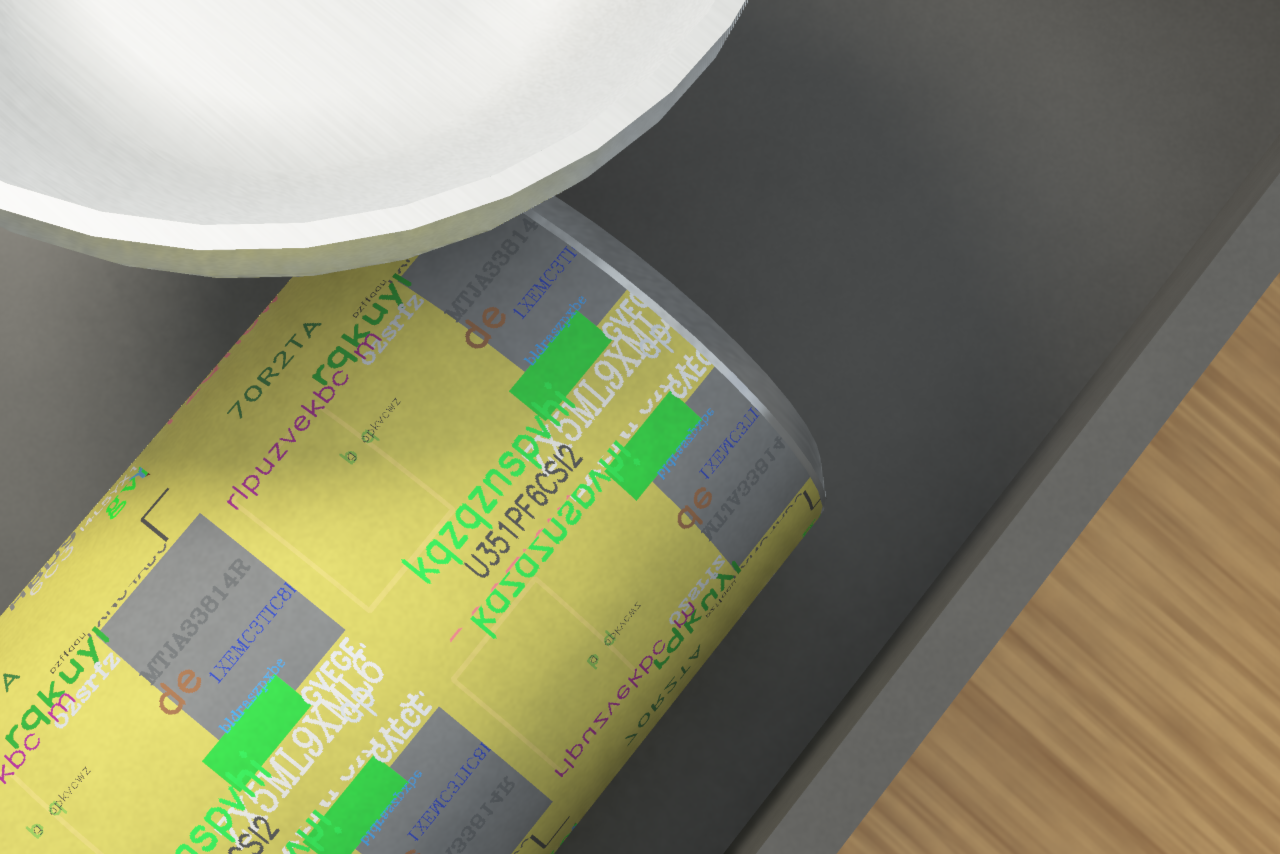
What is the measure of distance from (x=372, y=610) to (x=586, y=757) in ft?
0.117

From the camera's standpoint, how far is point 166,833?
24.8cm

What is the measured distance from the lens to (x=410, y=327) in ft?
0.864

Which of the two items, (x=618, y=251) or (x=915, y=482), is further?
(x=915, y=482)

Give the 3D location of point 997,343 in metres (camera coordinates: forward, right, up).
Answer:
(0.338, 0.054, 0.013)

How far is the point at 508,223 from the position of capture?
0.266m

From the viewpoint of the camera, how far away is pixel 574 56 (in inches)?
10.98

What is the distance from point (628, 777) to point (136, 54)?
124 millimetres

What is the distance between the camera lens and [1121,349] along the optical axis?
31.4 centimetres

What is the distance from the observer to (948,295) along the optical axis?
339 millimetres

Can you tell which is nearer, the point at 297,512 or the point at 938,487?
the point at 297,512

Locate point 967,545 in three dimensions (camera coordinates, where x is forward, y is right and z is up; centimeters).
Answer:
(31.5, 4.6, -1.7)

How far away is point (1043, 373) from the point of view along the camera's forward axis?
337 millimetres

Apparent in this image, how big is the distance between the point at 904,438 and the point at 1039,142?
52mm

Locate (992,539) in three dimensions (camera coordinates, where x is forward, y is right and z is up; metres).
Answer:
(0.269, 0.043, -0.014)

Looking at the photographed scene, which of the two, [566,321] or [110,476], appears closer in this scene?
[566,321]

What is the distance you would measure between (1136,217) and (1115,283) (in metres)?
0.011

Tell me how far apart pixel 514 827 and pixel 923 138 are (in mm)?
134

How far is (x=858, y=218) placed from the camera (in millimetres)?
342

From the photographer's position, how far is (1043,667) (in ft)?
1.088
